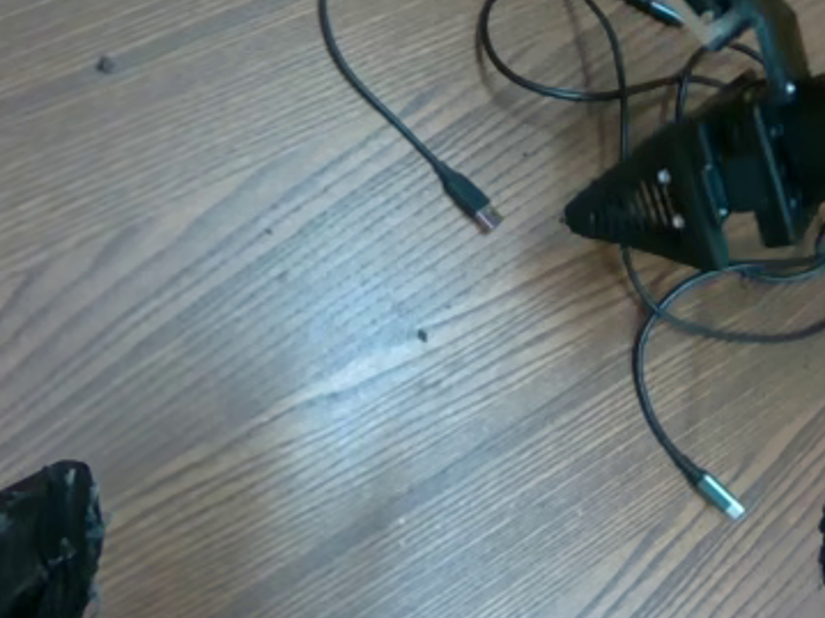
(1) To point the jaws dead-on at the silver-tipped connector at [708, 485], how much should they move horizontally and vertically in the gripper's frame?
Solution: right 13.6 cm, down 24.1 cm
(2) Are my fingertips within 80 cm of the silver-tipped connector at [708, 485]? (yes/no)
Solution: yes
